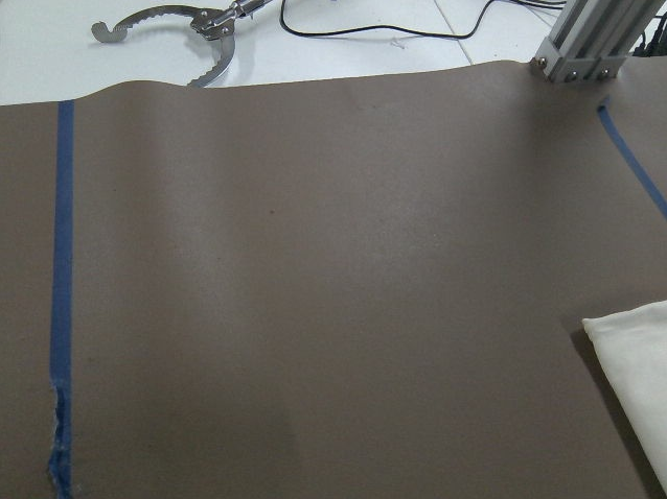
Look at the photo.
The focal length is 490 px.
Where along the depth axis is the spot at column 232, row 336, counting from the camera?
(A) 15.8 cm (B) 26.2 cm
B

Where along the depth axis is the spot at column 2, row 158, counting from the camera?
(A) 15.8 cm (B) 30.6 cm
B

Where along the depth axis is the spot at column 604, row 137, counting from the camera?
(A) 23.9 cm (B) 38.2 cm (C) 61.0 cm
B

